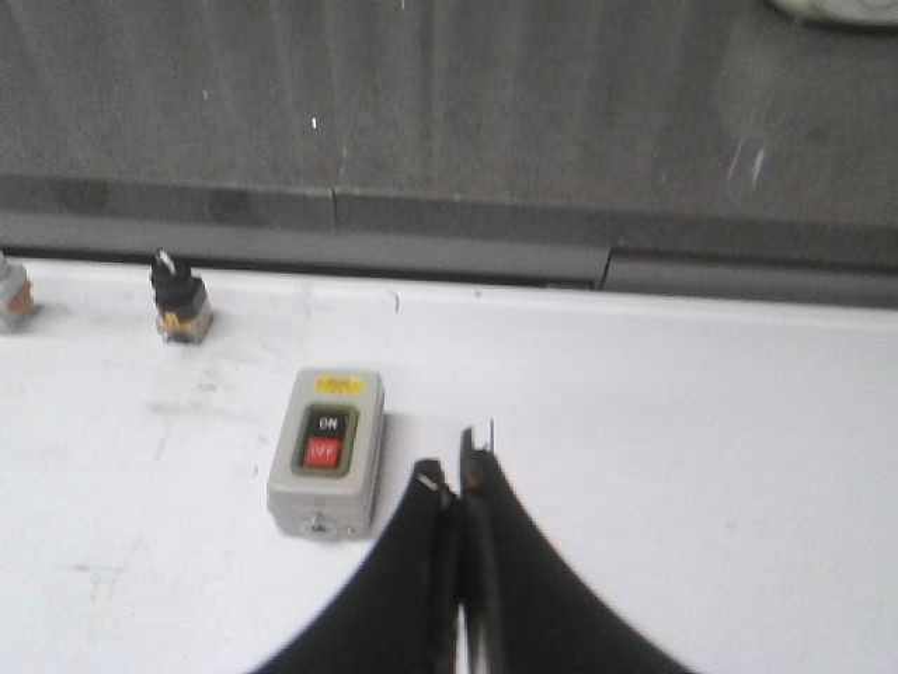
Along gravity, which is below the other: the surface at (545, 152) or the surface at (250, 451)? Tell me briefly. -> The one that's lower is the surface at (250, 451).
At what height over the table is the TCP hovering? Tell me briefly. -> The tool tip's height over the table is 28.1 cm.
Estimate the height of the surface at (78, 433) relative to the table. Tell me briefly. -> Relative to the table, the height of the surface at (78, 433) is 0.0 cm.
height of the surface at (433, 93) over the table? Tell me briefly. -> Measured up from the table, the surface at (433, 93) is at 8.9 cm.
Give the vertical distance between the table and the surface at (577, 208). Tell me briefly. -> Measured up from the table, the surface at (577, 208) is at 8.9 cm.
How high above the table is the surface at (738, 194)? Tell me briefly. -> Relative to the table, the height of the surface at (738, 194) is 9.2 cm.
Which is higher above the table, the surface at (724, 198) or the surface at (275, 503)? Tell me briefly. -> The one that's higher is the surface at (724, 198).
